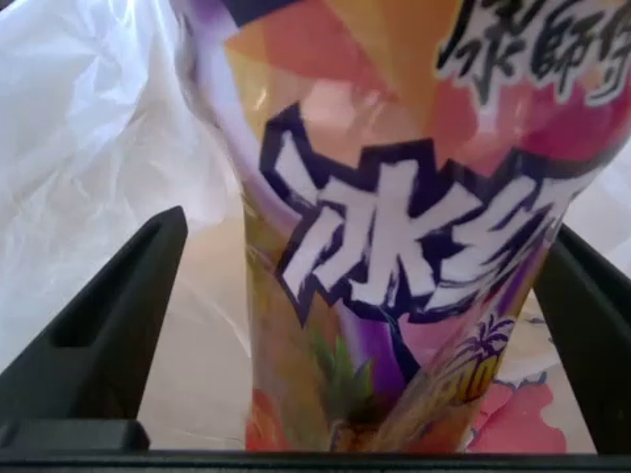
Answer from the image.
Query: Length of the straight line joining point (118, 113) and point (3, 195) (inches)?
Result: It's about 1.5 inches.
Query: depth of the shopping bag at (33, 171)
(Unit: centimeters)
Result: Roughly 11.0 centimeters from the viewpoint.
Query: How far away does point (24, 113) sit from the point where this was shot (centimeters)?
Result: About 10.4 centimeters.
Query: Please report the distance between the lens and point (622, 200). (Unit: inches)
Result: 4.9 inches or so.
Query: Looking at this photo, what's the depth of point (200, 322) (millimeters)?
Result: Approximately 169 millimeters.
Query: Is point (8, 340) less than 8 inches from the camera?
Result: Yes
